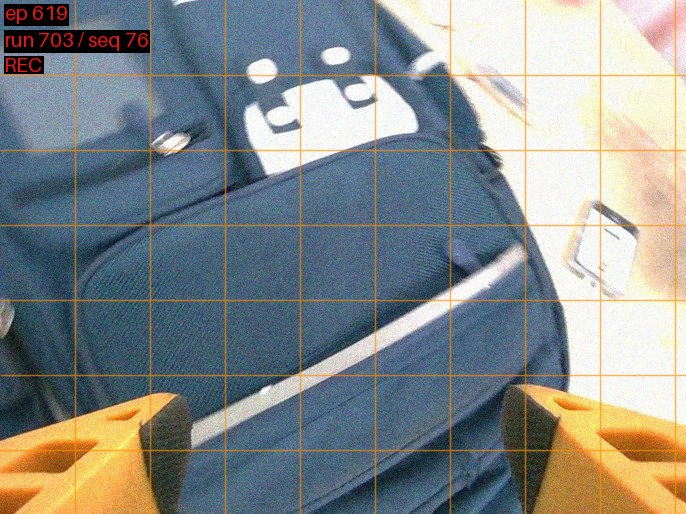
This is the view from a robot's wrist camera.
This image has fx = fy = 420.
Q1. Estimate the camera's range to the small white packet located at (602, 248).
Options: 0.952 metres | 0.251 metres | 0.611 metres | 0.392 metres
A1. 0.392 metres

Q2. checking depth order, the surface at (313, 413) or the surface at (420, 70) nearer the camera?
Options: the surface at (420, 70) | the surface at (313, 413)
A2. the surface at (313, 413)

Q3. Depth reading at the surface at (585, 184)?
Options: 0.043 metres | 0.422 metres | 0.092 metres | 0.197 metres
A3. 0.422 metres

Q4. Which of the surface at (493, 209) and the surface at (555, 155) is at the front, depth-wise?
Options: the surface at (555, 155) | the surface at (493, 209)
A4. the surface at (493, 209)

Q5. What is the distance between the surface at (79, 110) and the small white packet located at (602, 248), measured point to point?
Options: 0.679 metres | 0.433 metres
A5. 0.433 metres

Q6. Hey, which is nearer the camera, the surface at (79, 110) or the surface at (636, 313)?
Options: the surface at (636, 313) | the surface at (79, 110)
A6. the surface at (79, 110)

